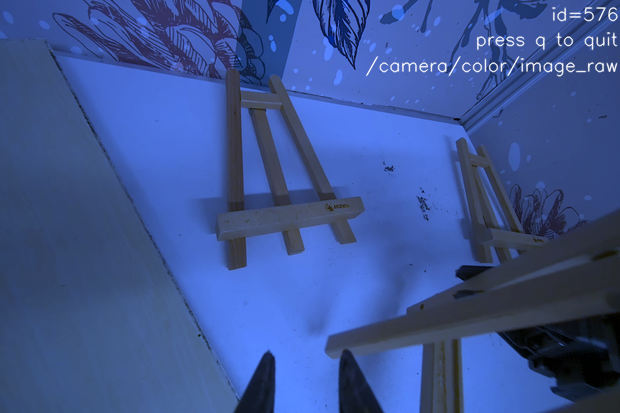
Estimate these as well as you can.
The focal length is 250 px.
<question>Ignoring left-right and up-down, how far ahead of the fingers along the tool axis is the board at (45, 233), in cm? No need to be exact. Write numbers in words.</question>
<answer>thirteen centimetres</answer>
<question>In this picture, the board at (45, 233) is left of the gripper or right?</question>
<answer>left</answer>
